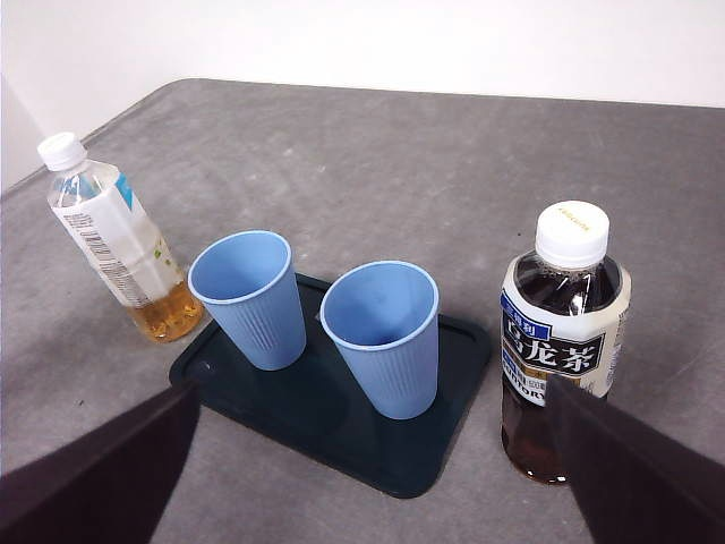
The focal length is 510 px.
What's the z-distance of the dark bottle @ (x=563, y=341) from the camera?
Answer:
23.7 centimetres.
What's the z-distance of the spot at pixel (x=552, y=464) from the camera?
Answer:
31.9 centimetres.
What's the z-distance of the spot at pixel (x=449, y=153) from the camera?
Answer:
66.0 centimetres.
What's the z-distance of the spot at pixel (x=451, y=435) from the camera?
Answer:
38.2 centimetres.
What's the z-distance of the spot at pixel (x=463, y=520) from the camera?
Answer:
34.4 centimetres.
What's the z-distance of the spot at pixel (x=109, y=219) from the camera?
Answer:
40.8 centimetres.
